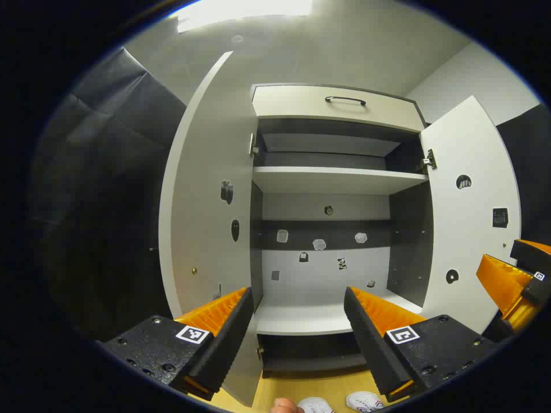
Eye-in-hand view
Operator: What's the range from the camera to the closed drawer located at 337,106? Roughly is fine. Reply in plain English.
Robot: 406 mm.
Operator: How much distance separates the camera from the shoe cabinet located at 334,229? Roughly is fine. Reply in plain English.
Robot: I'd say 598 mm.
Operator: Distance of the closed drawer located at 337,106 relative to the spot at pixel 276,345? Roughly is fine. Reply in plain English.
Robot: I'd say 867 mm.
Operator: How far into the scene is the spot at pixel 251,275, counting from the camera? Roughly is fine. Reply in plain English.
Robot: Close to 435 mm.
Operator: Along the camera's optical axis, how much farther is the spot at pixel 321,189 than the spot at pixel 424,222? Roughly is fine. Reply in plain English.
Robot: About 160 mm further away.
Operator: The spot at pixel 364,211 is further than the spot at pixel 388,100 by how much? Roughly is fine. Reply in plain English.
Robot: Close to 189 mm.
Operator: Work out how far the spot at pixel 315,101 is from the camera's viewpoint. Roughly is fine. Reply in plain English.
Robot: Maybe 416 mm.
